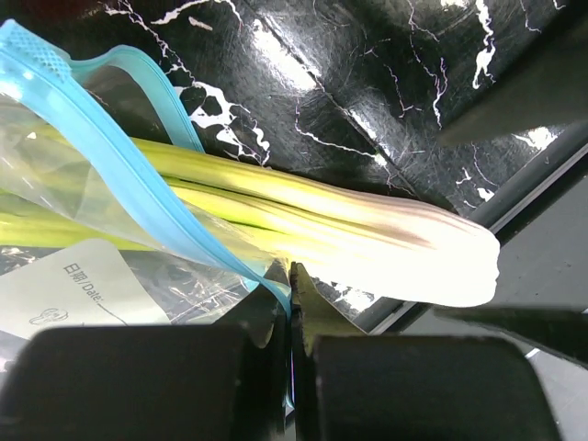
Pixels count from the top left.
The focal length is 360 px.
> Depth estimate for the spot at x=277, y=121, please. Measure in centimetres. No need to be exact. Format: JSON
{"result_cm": 19}
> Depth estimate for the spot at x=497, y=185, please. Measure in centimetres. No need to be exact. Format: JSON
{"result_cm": 24}
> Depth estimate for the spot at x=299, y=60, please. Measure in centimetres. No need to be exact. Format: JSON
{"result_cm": 18}
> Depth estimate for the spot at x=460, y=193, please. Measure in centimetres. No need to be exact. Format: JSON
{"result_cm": 24}
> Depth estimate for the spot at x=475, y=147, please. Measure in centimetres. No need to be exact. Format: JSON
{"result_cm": 22}
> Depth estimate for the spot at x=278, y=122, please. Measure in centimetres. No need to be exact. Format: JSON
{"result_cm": 20}
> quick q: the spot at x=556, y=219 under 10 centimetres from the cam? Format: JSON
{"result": false}
